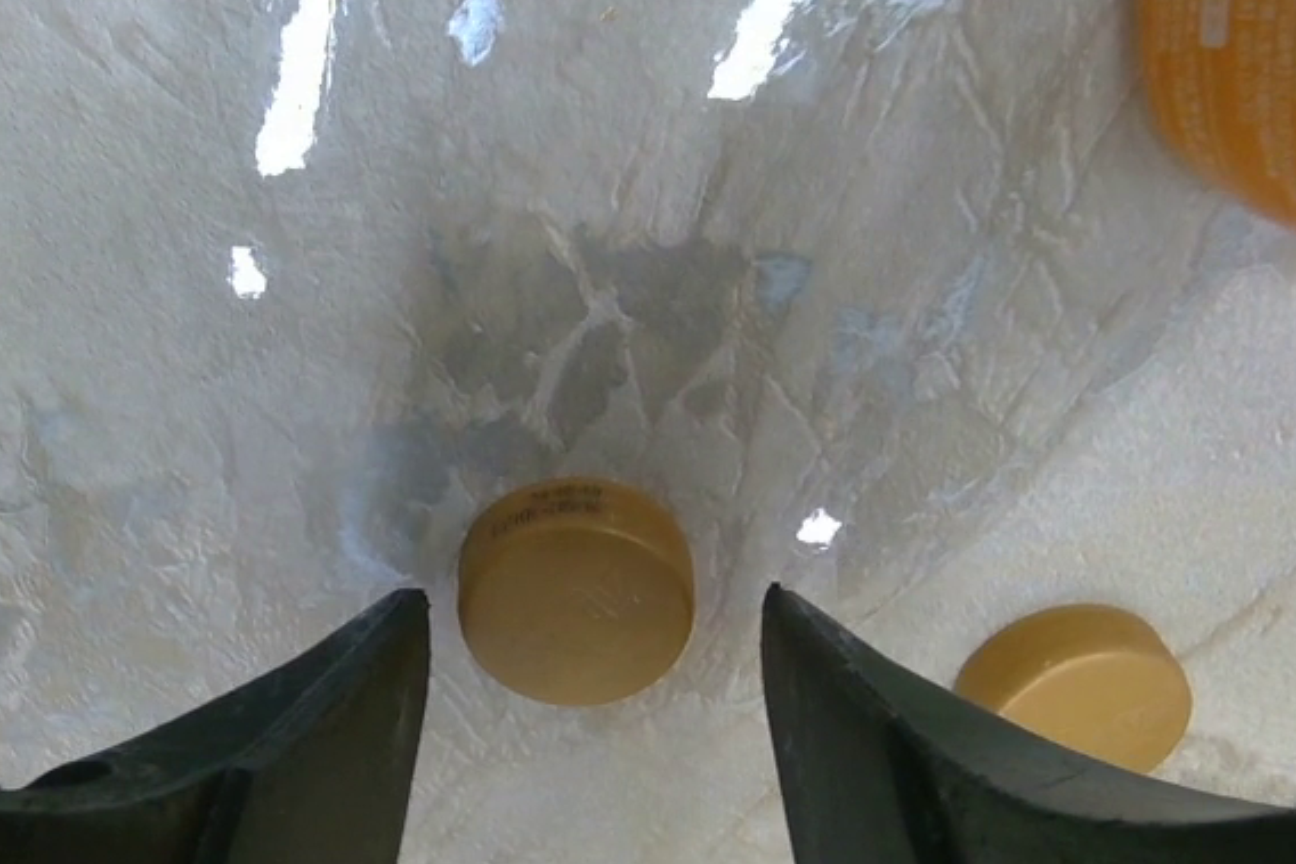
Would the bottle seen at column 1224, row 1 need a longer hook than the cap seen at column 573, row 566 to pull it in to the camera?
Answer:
no
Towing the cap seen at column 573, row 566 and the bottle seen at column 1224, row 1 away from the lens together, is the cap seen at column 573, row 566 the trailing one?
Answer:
no
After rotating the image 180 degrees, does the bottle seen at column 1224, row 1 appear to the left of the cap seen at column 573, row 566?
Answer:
yes
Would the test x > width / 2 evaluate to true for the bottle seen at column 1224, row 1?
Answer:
yes
